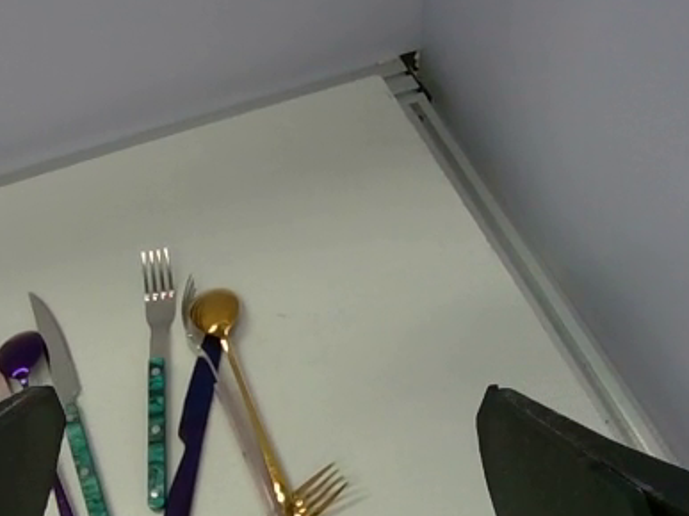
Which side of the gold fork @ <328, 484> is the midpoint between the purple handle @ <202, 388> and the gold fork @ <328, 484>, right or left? left
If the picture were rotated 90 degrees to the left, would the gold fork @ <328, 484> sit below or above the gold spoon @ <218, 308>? above
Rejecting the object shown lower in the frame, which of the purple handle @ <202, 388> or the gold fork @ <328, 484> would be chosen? the purple handle
